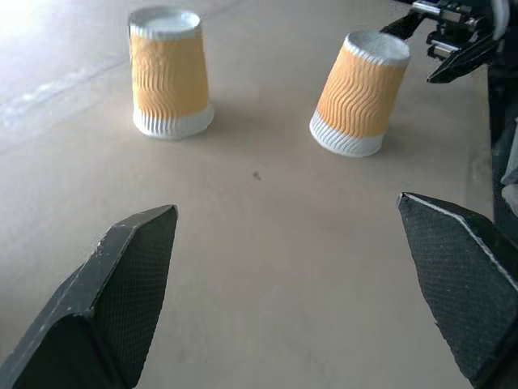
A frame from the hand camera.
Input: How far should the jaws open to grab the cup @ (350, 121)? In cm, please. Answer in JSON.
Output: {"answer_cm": 5.7}
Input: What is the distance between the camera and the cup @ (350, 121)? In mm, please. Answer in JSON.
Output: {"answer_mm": 264}
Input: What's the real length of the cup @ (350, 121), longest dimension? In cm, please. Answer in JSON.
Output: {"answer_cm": 9.9}
